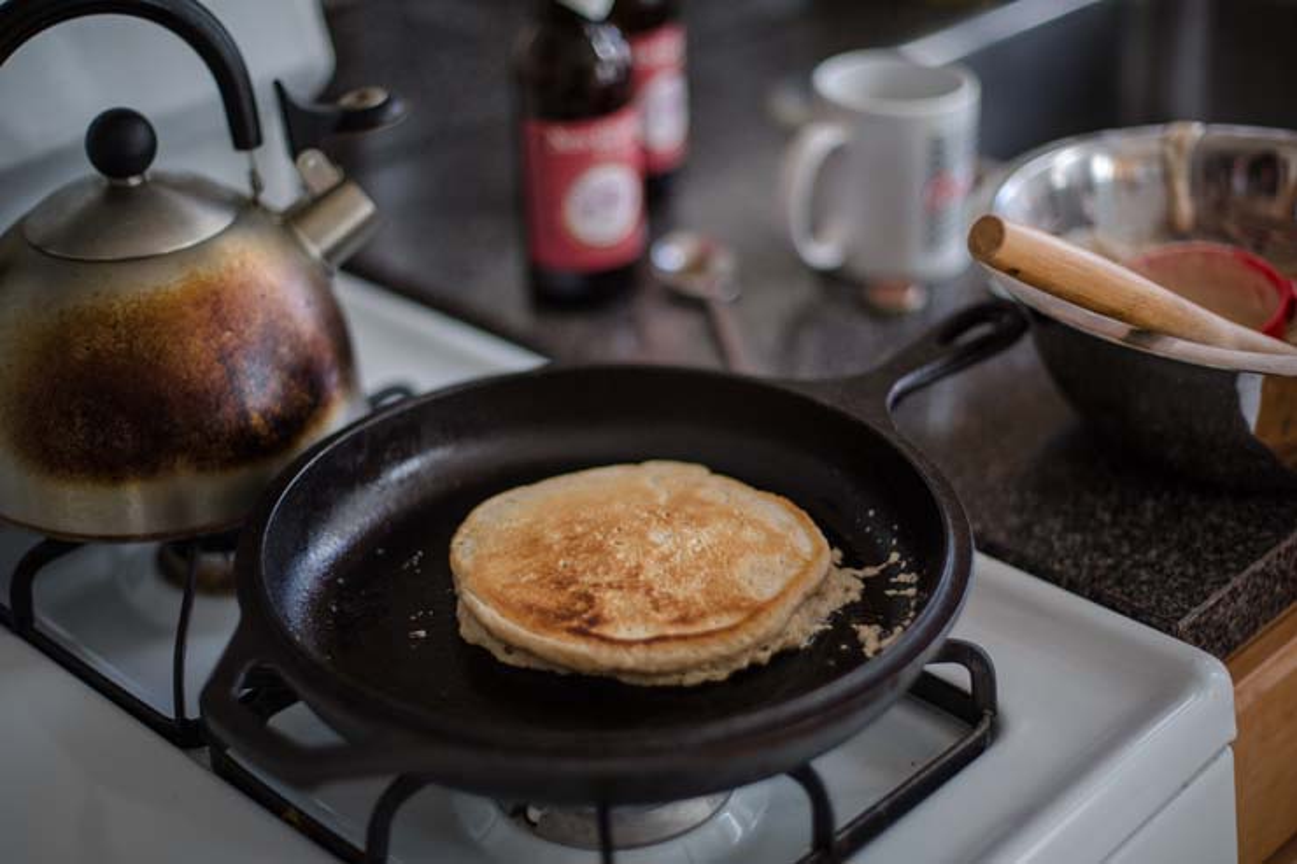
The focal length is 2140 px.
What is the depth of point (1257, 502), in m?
0.85
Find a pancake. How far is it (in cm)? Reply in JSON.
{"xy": [637, 573], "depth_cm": 74.4}
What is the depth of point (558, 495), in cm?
80.0
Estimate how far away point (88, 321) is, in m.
0.76
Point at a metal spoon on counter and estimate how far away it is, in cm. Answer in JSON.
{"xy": [705, 286], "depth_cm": 104.1}
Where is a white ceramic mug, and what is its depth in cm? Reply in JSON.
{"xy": [885, 169], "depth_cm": 101.4}
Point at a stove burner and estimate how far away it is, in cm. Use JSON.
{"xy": [619, 821], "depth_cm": 72.2}
